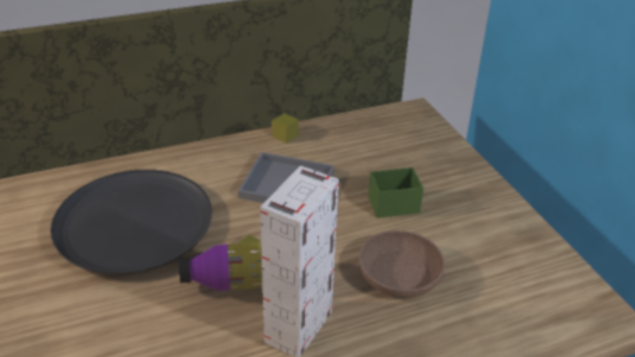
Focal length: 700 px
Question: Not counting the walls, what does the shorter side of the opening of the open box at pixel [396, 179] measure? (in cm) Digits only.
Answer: 4.5

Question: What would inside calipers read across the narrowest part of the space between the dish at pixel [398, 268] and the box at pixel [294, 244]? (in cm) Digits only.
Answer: 5.6

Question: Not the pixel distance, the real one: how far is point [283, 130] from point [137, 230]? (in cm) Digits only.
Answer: 29.1

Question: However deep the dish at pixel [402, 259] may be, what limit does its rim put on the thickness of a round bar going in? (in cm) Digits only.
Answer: 10.2

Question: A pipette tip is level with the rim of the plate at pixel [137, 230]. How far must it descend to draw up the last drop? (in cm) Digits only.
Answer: 1.2

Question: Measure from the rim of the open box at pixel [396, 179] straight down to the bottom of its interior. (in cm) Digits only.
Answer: 4.4

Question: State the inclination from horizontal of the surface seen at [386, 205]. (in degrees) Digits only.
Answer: 90

